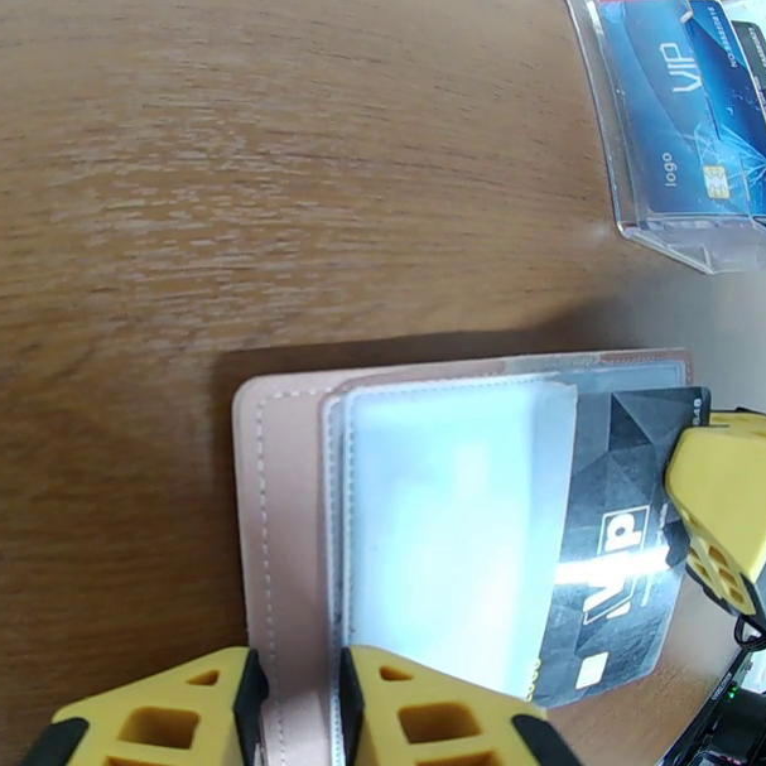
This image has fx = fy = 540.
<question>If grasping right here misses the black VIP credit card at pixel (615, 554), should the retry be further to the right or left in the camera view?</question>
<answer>right</answer>
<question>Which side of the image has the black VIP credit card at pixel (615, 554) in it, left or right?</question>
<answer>right</answer>
